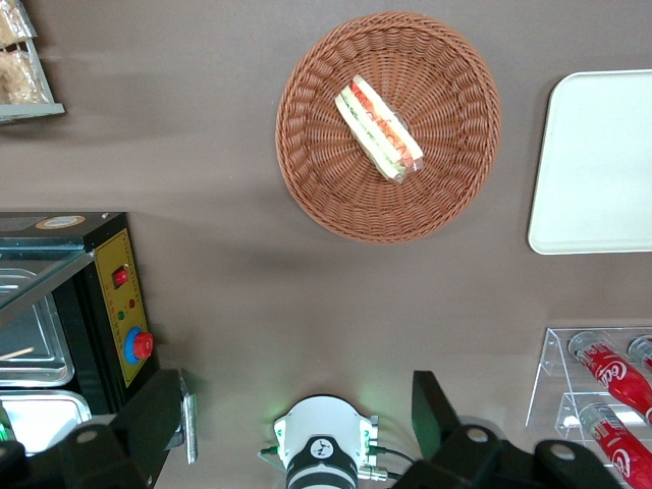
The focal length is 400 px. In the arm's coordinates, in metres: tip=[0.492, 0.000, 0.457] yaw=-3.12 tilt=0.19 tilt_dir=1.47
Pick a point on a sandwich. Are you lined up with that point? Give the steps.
Sandwich: pixel (379, 128)
Going straight down, the gripper lands at: (325, 180)
Offset right in the image: about 0.068 m
Offset up in the image: about 0.078 m
Image right, in the arm's axes = (cos(yaw), sin(yaw)) = (cos(-3.12), sin(-3.12)) = (-1.000, -0.022)
Image up, in the arm's axes = (-sin(yaw), cos(yaw)) = (0.022, -1.000)
Move = offset right * image right + offset up * image up = 0.068 * (-1.000, -0.022) + 0.078 * (0.022, -1.000) = (-0.066, -0.079) m
Target = tip + move = (0.492, 0.000) + (-0.066, -0.079) = (0.426, -0.079) m
Length of the move = sqrt((-0.066)^2 + (-0.079)^2) = 0.103 m
Lined up (within 0.02 m)? 0.103 >= 0.02, so no
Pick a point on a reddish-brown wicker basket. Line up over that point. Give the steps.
Reddish-brown wicker basket: pixel (316, 193)
Going straight down, the gripper lands at: (325, 180)
Offset right in the image: about -0.013 m
Offset up in the image: about -0.015 m
Image right, in the arm's axes = (cos(yaw), sin(yaw)) = (cos(-3.12), sin(-3.12)) = (-1.000, -0.022)
Image up, in the arm's axes = (-sin(yaw), cos(yaw)) = (0.022, -1.000)
Move = offset right * image right + offset up * image up = -0.013 * (-1.000, -0.022) + (-0.015) * (0.022, -1.000) = (0.013, 0.015) m
Target = tip + move = (0.492, 0.000) + (0.013, 0.015) = (0.505, 0.015) m
Length of the move = sqrt(0.013^2 + 0.015^2) = 0.01985 m
Lined up before moving (within 0.02 m)? 0.01985 < 0.02, so yes
